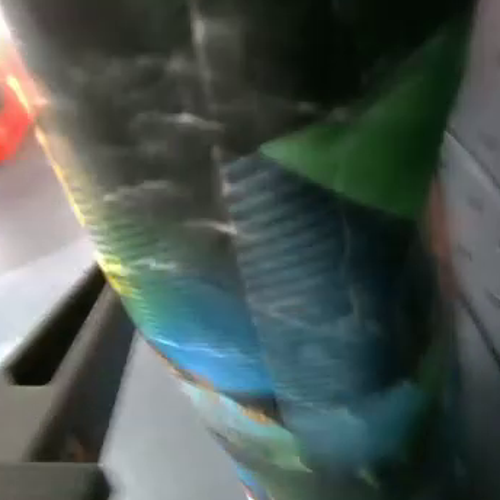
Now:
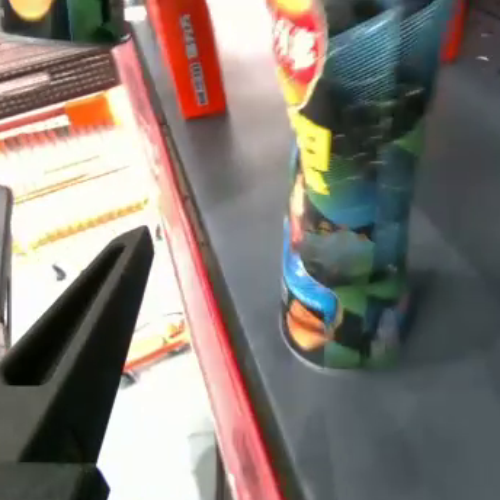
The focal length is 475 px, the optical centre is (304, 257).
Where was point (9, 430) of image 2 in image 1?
on the gripper
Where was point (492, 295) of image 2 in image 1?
out of view
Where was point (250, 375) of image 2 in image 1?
out of view
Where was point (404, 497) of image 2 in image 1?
out of view
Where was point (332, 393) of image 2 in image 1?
out of view
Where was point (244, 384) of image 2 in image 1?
out of view
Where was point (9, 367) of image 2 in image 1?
on the gripper
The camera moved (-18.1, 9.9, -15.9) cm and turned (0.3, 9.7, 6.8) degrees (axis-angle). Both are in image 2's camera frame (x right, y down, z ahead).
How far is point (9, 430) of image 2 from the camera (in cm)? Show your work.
In image 1: it moves with the camera, so can't triangulate
Depth by eye ≈ 6.8 cm
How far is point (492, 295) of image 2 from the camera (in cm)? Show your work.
In image 1: out of view, so can't triangulate
Depth by eye ≈ 27.1 cm
